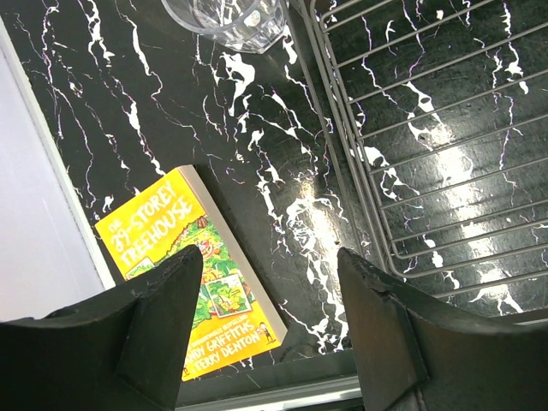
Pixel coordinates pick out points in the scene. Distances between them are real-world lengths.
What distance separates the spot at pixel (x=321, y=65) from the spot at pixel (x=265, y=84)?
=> approximately 5.4 centimetres
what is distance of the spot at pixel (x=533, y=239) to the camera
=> approximately 27.3 centimetres
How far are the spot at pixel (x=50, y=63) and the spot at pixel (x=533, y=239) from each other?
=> approximately 50.8 centimetres
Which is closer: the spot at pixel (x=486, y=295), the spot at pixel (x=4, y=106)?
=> the spot at pixel (x=486, y=295)
